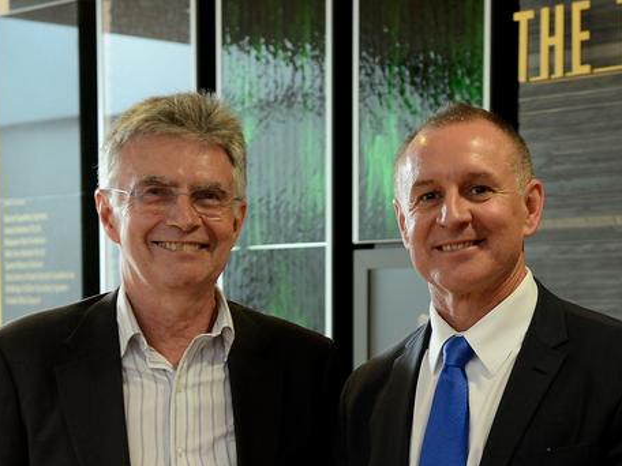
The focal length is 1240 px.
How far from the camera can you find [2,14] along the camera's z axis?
6.29 metres

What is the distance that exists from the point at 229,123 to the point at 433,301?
0.49 m

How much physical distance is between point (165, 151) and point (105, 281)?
12.4 ft

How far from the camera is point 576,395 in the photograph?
6.30 ft

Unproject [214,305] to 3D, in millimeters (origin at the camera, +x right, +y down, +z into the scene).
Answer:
(-182, 138, 2347)

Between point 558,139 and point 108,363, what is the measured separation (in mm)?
1994

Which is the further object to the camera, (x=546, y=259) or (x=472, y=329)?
(x=546, y=259)

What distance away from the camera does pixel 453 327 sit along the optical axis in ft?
6.83

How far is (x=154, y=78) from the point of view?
18.4 feet

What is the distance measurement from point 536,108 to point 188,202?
6.35ft

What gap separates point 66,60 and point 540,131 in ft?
9.43

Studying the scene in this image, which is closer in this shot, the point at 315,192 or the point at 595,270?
the point at 595,270

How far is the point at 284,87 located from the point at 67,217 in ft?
5.05

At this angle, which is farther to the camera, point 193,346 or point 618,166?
point 618,166

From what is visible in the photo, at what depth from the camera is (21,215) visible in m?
6.27

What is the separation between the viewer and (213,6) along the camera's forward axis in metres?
5.47

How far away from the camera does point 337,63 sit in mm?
4836

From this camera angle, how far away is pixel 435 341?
2.11 metres

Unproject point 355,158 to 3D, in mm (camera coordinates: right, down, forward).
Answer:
(170, -285, 4743)

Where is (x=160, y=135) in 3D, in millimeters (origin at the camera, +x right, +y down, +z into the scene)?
(-266, -172, 2186)

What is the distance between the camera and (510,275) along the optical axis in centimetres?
205

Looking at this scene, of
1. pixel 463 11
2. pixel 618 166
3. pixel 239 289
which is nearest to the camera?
pixel 618 166

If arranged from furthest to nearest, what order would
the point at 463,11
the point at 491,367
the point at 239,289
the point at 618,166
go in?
the point at 239,289
the point at 463,11
the point at 618,166
the point at 491,367
